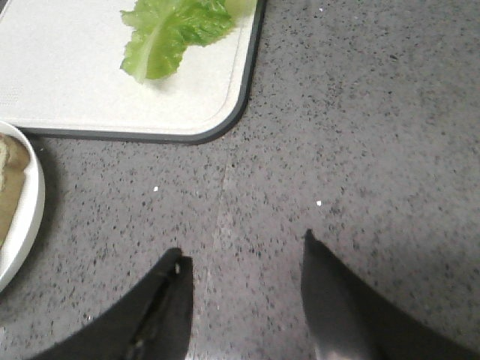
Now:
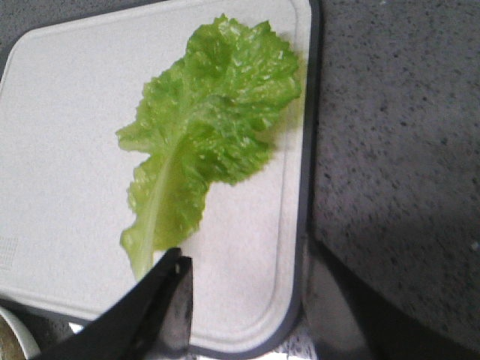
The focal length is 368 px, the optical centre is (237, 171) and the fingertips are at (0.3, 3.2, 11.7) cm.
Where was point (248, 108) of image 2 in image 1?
out of view
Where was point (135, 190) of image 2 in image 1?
[131, 45]
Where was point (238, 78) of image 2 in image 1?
out of view
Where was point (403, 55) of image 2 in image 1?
out of view
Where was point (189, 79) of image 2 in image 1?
out of view
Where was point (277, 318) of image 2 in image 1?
[226, 113]
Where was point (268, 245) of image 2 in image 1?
[224, 77]
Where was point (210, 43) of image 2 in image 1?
out of view
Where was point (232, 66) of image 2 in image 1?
out of view
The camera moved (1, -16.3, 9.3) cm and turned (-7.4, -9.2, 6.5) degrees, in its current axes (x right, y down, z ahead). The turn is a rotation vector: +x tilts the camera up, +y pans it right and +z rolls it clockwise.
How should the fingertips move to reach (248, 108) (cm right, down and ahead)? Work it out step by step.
In image 1: out of view, so can't triangulate
Depth by eye ~ 21.4 cm
Right of the camera = (x - centre x) * depth / focal length = (248 - 237) * 21.4 / 368 = 0.6 cm
Down from the camera = (y - centre y) * depth / focal length = (108 - 171) * 21.4 / 368 = -3.7 cm
Offset = (right, down, depth) - fingertips = (0.6, -3.7, 21.4) - (0.3, 3.2, 11.7) = (0.3, -6.9, 9.7) cm
Between the fingers? no
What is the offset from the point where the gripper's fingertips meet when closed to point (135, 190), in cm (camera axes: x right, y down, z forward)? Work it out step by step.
In image 1: (131, 45)
Lens distortion: small
Without the rotation = (131, 45) rotated by (7.4, 9.2, -6.5) degrees = (173, 5)
Disparity in y = 5 - 190 = -185 px
Pixels from centre = 5 - 171 = -166 px
Depth = (focal length * move down - pixels from centre * move ahead) / disparity = (368 * (-16.3) - (-166) * 9.3) / (-185) = (-5998.4 - (-1543.8)) / (-185) = -4454.6 / (-185) = 24.1 cm
Right of the camera = (x - centre x) * depth / focal length = (135 - 237) * 24.1 / 368 = -6.7 cm
Down from the camera = (y - centre y) * depth / focal length = (190 - 171) * 24.1 / 368 = 1.2 cm
Offset = (right, down, depth) - fingertips = (-6.7, 1.2, 24.1) - (0.3, 3.2, 11.7) = (-7.0, -2.0, 12.4) cm
Between the fingers? no
